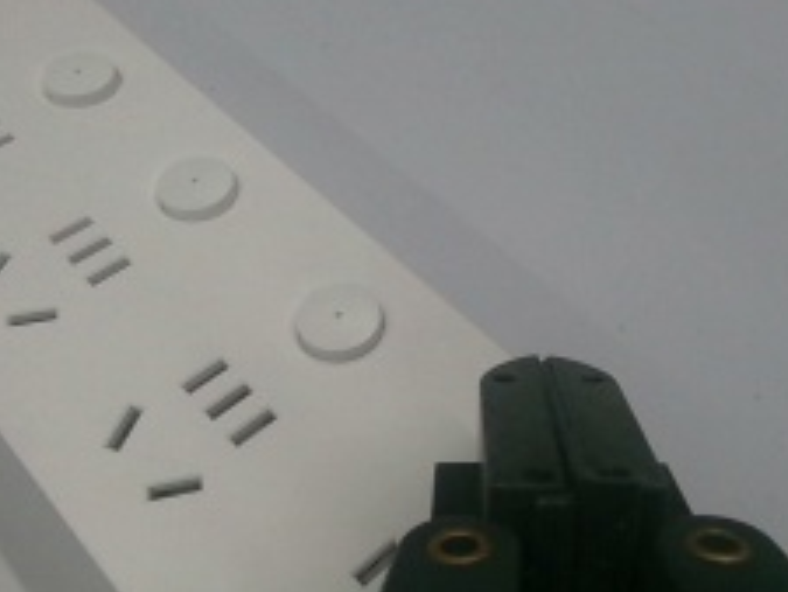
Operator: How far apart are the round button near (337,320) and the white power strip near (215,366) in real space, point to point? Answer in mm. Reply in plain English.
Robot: Just about 21 millimetres.
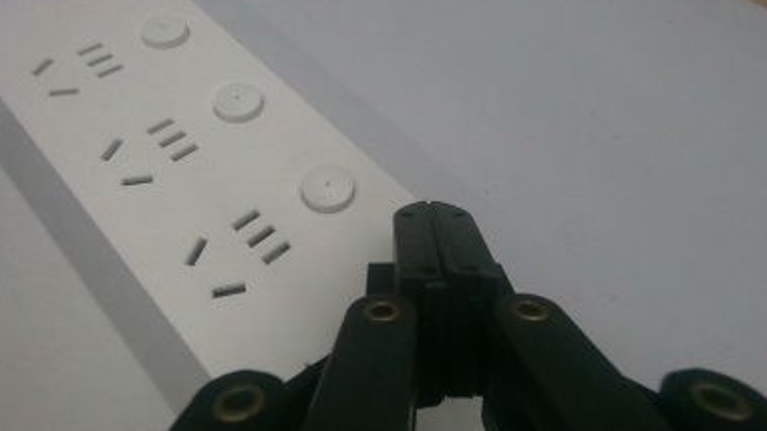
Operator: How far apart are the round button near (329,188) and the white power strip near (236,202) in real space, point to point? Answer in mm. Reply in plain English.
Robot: Just about 25 millimetres.
